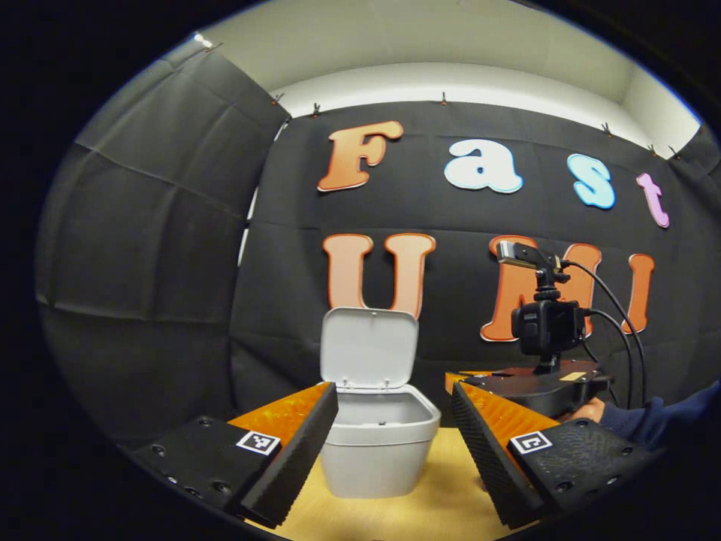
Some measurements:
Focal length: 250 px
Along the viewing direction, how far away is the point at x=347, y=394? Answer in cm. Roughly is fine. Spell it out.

Fifty centimetres

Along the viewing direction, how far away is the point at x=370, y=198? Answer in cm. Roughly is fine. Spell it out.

Seventy-six centimetres

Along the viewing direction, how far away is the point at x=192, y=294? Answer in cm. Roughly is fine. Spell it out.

Sixty centimetres

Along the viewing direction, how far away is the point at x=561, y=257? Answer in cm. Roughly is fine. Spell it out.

Fifty-three centimetres

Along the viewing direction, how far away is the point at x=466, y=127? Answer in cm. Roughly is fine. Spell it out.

Sixty-nine centimetres

